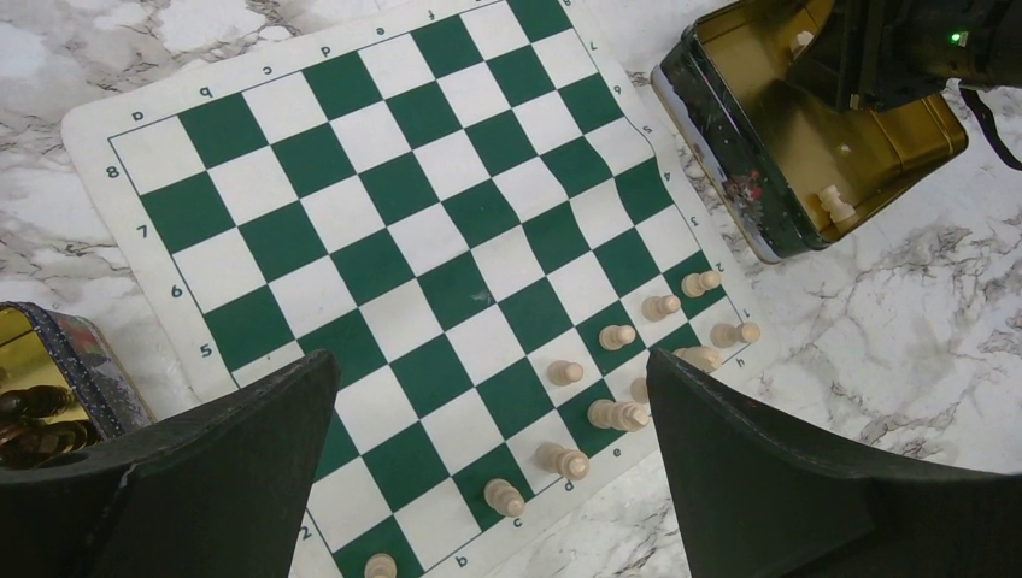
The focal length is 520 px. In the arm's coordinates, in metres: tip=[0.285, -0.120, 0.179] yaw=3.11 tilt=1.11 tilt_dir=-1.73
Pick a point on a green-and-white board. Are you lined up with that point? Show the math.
Green-and-white board: at (410, 229)
Going straight down, the gripper lands at: (431, 387)
Gap right in the picture ≈ -0.016 m
Gap up in the picture ≈ 0.094 m
Picture right, in the arm's axes = (cos(yaw), sin(yaw)) = (cos(3.11), sin(3.11)) = (-1.000, 0.032)
Picture up, in the arm's axes = (-sin(yaw), cos(yaw)) = (-0.032, -1.000)
Move = gap right · picture right + gap up · picture up = -0.016 · (-1.000, 0.032) + 0.094 · (-0.032, -1.000) = (0.013, -0.095) m
Goal = tip + move = (0.285, -0.120) + (0.013, -0.095) = (0.298, -0.215) m
Length of the move = √(0.013² + (-0.095)²) = 0.096 m
Lined up (within 0.02 m)? 0.096 ≥ 0.02, so no
